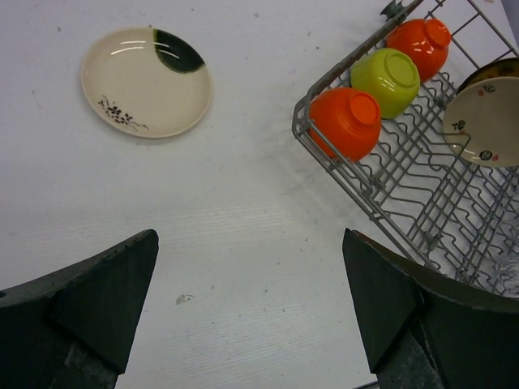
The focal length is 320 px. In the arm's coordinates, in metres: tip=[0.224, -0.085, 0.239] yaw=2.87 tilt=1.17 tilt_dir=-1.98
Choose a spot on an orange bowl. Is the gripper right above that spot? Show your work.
Orange bowl: at (345, 113)
Going straight down, the gripper lands at: (190, 277)
Offset right in the image ≈ 0.175 m
Offset up in the image ≈ 0.206 m
Image right, in the arm's axes = (cos(yaw), sin(yaw)) = (cos(2.87), sin(2.87)) = (-0.963, 0.268)
Image up, in the arm's axes = (-sin(yaw), cos(yaw)) = (-0.268, -0.963)
Move = offset right * image right + offset up * image up = 0.175 * (-0.963, 0.268) + 0.206 * (-0.268, -0.963) = (-0.224, -0.151) m
New position = tip + move = (0.224, -0.085) + (-0.224, -0.151) = (0.000, -0.236) m
Distance to move = sqrt((-0.224)^2 + (-0.151)^2) = 0.270 m
Lined up (within 0.02 m)? 0.270 >= 0.02, so no
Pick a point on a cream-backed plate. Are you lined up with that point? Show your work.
Cream-backed plate: at (147, 83)
Going straight down, the gripper lands at: (190, 277)
Offset right in the image ≈ -0.071 m
Offset up in the image ≈ 0.235 m
Image right, in the arm's axes = (cos(yaw), sin(yaw)) = (cos(2.87), sin(2.87)) = (-0.963, 0.268)
Image up, in the arm's axes = (-sin(yaw), cos(yaw)) = (-0.268, -0.963)
Move = offset right * image right + offset up * image up = -0.071 * (-0.963, 0.268) + 0.235 * (-0.268, -0.963) = (0.005, -0.245) m
New position = tip + move = (0.224, -0.085) + (0.005, -0.245) = (0.229, -0.330) m
Distance to move = sqrt(0.005^2 + (-0.245)^2) = 0.245 m
Lined up (within 0.02 m)? 0.245 >= 0.02, so no
